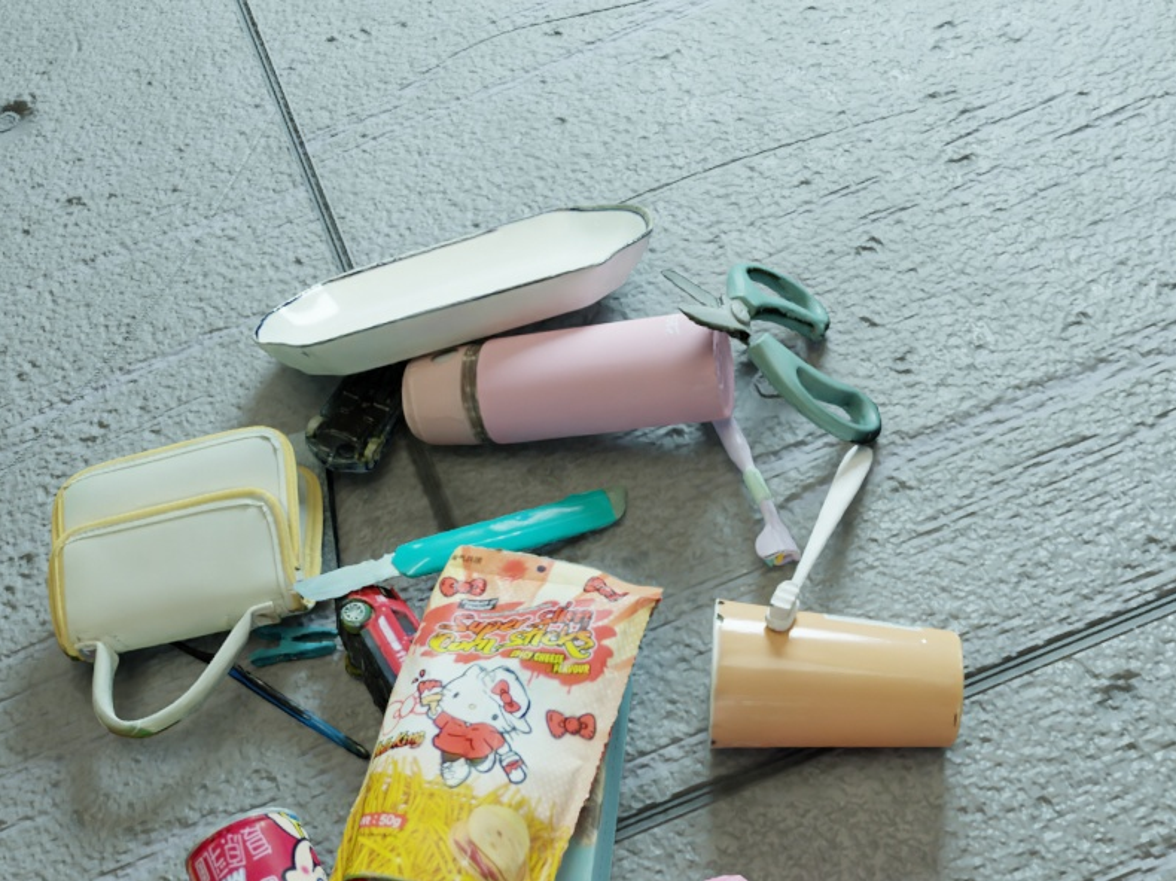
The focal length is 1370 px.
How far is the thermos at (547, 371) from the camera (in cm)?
83.9
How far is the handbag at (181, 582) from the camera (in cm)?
81.7
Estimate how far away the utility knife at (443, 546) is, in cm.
80.2
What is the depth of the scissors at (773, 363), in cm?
78.0
